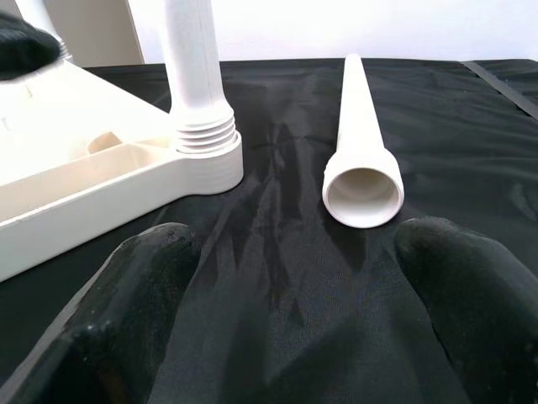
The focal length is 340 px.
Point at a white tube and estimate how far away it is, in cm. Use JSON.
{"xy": [203, 114], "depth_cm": 23.2}
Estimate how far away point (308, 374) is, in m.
0.147
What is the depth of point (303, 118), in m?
0.401
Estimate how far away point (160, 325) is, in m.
0.074
